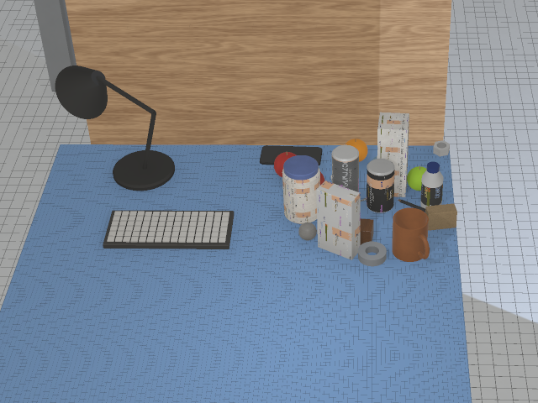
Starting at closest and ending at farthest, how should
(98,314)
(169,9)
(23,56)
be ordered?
(98,314)
(169,9)
(23,56)

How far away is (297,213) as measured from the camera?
2.710 meters

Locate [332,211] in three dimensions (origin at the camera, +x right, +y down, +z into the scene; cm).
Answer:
(14.3, 2.2, 256.8)

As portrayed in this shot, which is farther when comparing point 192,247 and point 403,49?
point 403,49

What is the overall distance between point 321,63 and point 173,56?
1.372 ft

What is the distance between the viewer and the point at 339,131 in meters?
3.332

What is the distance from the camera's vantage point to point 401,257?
2.611m

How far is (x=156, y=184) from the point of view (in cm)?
286.1

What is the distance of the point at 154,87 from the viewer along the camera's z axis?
3281 millimetres

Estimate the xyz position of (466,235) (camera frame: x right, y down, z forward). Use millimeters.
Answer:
(645, 111, 3703)

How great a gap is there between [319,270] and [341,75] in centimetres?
80.1

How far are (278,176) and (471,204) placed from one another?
1.149 meters

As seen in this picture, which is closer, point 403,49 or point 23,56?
point 403,49

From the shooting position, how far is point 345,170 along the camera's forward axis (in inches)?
107.94

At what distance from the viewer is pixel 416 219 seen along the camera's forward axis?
262.6cm

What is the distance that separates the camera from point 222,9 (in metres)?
3.103

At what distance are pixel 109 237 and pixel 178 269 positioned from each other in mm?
201
